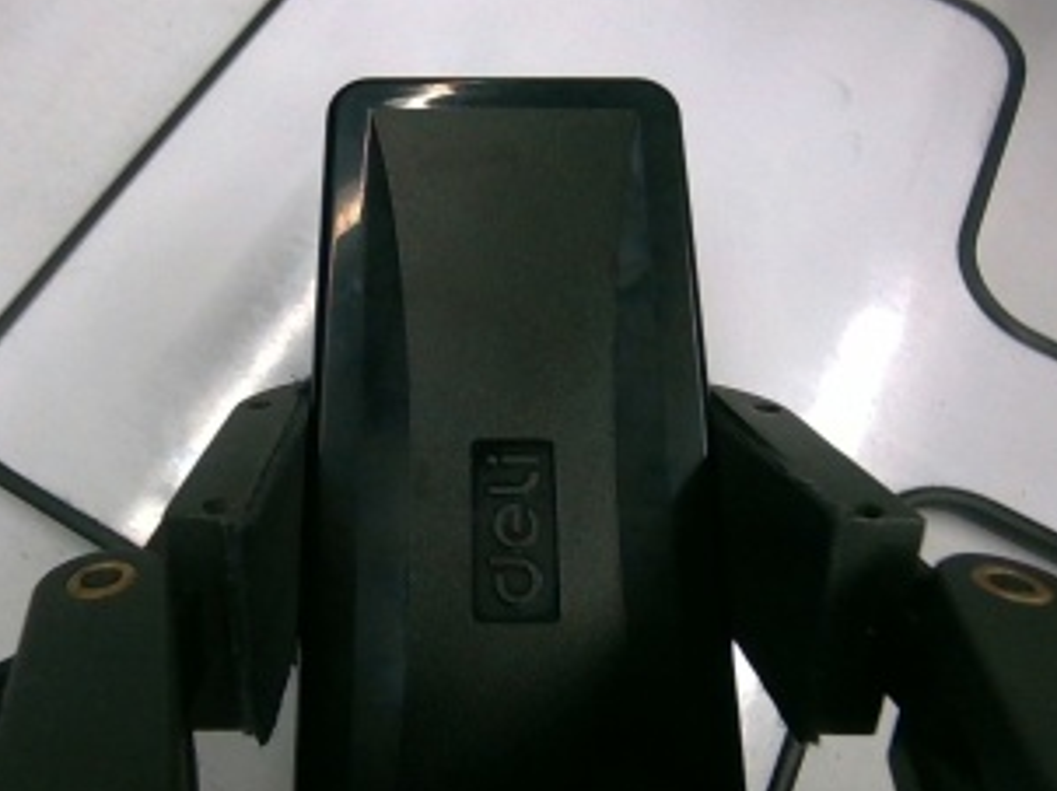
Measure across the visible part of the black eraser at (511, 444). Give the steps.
Actual span: about 4.3 cm
Edges: (316, 444), (705, 444)
Span in pixels = 705 - 316 = 389 px
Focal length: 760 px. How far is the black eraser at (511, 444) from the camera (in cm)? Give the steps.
Distance = focal length * actual span / span in pixels = 760 * 4.3 / 389 = 8.4 cm
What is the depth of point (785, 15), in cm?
18.1
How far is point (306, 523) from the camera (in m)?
0.083
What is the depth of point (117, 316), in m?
0.147
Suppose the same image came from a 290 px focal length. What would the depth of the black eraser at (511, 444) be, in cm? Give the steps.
Distance = focal length * actual span / span in pixels = 290 * 4.3 / 389 = 3.2 cm
